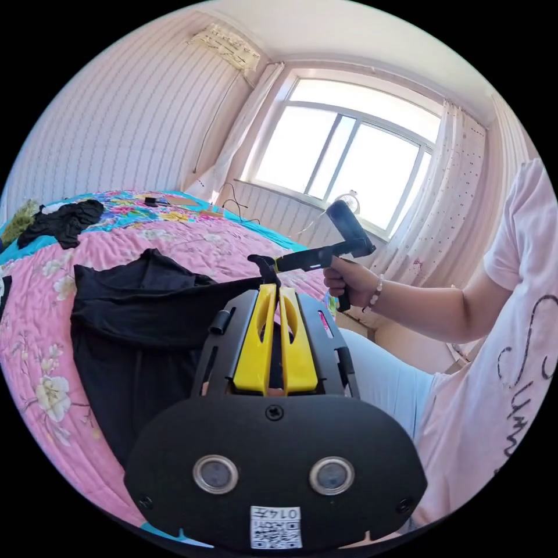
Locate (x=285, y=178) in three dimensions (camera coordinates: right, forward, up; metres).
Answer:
(0.070, 1.994, 1.469)

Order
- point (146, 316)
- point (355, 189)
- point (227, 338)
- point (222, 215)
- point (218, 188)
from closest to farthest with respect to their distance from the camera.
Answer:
point (227, 338), point (146, 316), point (222, 215), point (355, 189), point (218, 188)

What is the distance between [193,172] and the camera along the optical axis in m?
1.761

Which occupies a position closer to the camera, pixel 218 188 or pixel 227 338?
pixel 227 338

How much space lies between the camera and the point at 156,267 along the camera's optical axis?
1.438 ft

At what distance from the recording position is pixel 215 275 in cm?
54.2

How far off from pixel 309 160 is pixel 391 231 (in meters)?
1.384

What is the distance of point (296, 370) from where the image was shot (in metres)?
0.066

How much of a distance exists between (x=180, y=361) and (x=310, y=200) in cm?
205.9

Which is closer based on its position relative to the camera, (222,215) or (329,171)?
(222,215)

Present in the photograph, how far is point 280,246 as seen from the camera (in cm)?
112.9

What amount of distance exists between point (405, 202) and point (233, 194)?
2.308 m

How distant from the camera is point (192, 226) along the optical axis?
87.8cm

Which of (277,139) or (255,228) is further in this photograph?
(277,139)

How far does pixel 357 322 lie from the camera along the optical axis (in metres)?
1.994

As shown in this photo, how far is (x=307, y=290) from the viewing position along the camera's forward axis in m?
0.711

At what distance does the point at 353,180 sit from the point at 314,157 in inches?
23.72

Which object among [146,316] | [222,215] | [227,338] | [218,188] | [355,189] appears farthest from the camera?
[218,188]

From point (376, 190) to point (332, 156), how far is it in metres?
0.698

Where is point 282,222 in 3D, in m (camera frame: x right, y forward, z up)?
(0.027, 2.000, 0.780)

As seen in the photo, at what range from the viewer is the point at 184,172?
65.40 inches

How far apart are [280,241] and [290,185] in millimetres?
1278

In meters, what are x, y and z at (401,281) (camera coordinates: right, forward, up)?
(1.254, 1.417, 0.032)
